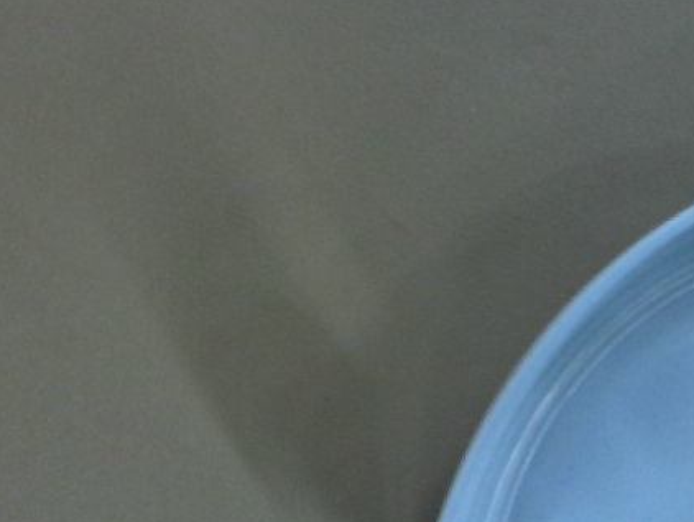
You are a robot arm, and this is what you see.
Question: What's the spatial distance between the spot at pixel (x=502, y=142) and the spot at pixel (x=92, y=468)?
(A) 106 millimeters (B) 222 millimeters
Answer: (A)

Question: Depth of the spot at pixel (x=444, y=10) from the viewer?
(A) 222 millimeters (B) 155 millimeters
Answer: (B)

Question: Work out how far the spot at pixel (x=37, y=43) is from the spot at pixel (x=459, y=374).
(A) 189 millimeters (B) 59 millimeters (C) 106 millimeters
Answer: (C)

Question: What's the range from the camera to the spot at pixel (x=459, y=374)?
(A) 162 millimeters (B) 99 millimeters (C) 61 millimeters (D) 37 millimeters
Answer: (A)

